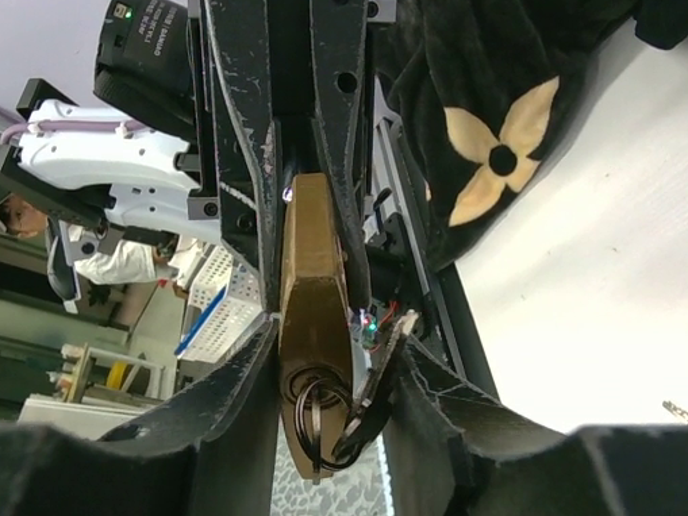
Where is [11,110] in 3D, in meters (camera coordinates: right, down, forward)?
(-0.493, -0.219, 0.775)

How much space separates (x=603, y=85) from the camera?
474 mm

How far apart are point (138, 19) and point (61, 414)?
3859 millimetres

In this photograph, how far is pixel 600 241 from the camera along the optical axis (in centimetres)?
42.3

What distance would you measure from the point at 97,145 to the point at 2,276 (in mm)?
6330

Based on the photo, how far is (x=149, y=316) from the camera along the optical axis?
5764 mm

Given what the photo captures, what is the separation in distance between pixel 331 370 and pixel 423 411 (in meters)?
0.034

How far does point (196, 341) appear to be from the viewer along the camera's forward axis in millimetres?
1044

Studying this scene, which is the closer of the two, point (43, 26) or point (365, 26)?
point (365, 26)

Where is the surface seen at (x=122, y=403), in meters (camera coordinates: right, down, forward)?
(-1.816, 1.191, 4.260)

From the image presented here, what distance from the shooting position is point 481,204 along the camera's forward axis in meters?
0.528

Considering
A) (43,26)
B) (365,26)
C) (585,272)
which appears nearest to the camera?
(365,26)

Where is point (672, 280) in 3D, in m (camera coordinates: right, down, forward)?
(0.226, 0.015, 0.362)

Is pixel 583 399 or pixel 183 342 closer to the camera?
pixel 583 399

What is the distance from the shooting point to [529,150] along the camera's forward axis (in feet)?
1.606

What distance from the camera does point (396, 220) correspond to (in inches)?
27.09

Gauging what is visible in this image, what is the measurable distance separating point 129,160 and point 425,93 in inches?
10.54

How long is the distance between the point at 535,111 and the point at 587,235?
12.4cm

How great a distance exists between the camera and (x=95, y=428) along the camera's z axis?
3523 millimetres

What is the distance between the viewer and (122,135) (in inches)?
15.37

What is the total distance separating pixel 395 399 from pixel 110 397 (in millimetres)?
4723

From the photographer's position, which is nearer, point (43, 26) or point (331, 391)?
point (331, 391)

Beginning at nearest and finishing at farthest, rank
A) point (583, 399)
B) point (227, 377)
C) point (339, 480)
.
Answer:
1. point (227, 377)
2. point (583, 399)
3. point (339, 480)
